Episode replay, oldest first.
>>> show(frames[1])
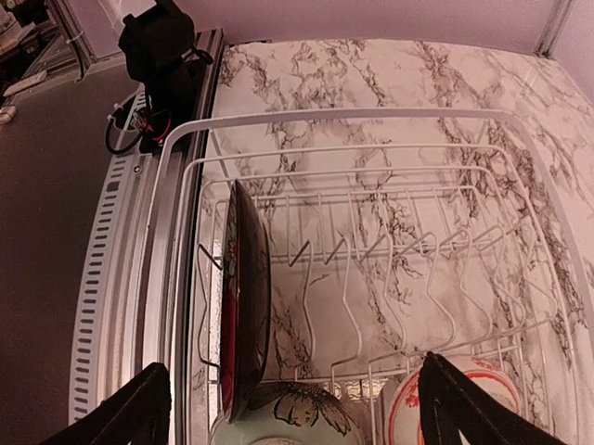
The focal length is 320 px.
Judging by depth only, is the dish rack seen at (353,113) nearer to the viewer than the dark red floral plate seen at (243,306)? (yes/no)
No.

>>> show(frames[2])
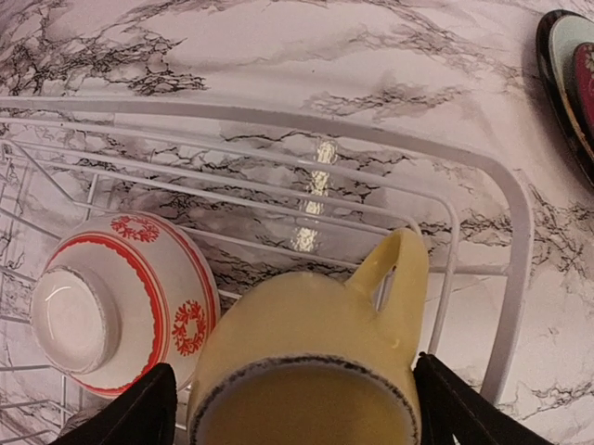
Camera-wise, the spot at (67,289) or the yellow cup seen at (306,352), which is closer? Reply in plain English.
Checking the spot at (67,289) against the yellow cup seen at (306,352), the one with less depth is the yellow cup seen at (306,352).

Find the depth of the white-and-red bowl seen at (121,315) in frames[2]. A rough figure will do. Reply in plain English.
The white-and-red bowl seen at (121,315) in frames[2] is at a depth of 119 mm.

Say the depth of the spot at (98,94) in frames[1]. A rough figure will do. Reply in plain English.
In camera coordinates, the spot at (98,94) in frames[1] has a depth of 466 mm.

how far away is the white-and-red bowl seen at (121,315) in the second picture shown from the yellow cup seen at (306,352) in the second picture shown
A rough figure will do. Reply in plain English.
The straight-line distance between the yellow cup seen at (306,352) in the second picture shown and the white-and-red bowl seen at (121,315) in the second picture shown is 95 mm.

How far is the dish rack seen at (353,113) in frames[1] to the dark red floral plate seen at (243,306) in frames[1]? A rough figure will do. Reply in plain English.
A straight line from the dish rack seen at (353,113) in frames[1] to the dark red floral plate seen at (243,306) in frames[1] would be 171 mm long.

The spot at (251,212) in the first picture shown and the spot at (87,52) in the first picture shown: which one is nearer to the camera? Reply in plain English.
For the spot at (251,212) in the first picture shown versus the spot at (87,52) in the first picture shown, closer to the camera is the spot at (251,212) in the first picture shown.

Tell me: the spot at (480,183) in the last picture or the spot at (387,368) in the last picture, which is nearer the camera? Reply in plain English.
Measured from the camera, the closer of the spot at (480,183) in the last picture and the spot at (387,368) in the last picture is the spot at (387,368) in the last picture.

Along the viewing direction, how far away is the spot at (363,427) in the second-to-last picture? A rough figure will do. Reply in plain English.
The z-distance from the camera to the spot at (363,427) in the second-to-last picture is 223 mm.

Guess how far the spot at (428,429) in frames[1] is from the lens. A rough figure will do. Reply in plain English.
Looking through the camera, the spot at (428,429) in frames[1] is about 80 mm away.

